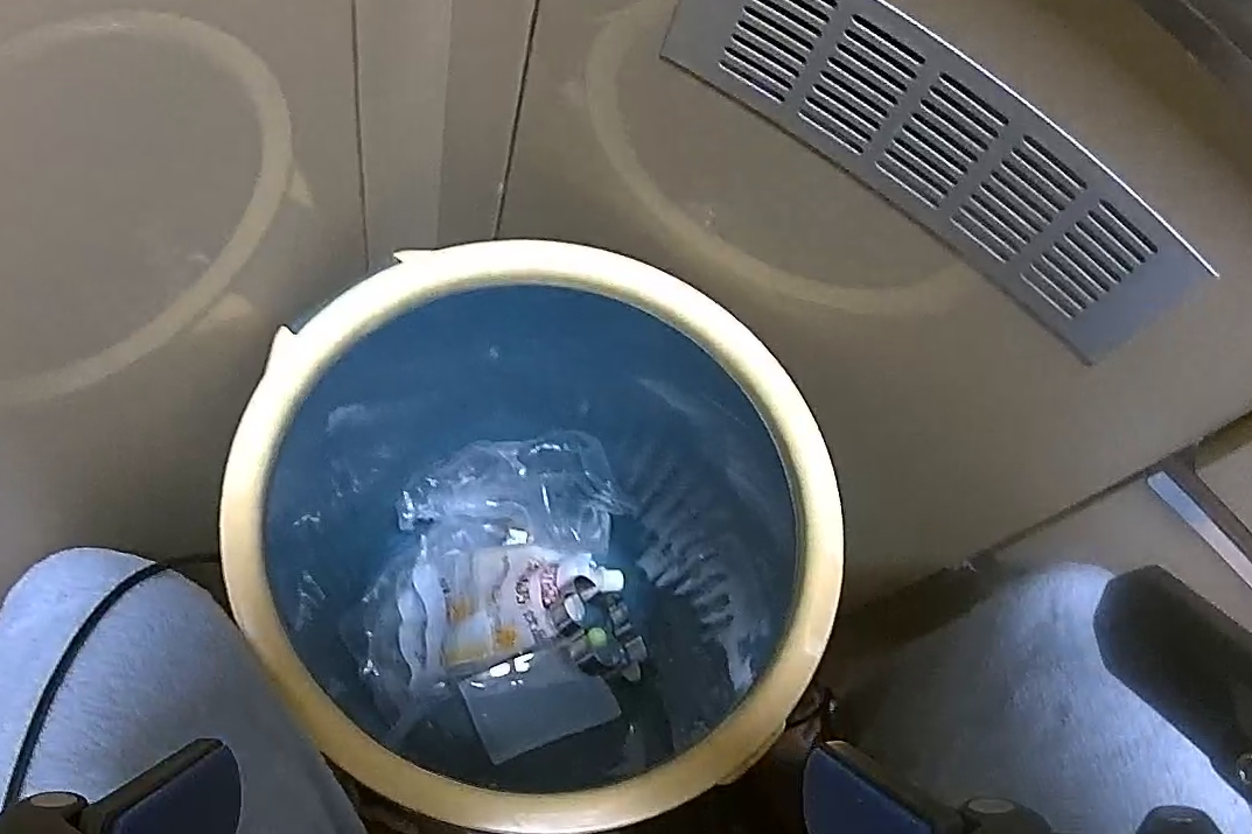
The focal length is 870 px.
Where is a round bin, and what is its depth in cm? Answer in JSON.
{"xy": [453, 349], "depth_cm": 45.9}
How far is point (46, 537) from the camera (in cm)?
31.5
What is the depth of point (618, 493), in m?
0.59
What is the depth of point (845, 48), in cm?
27.9
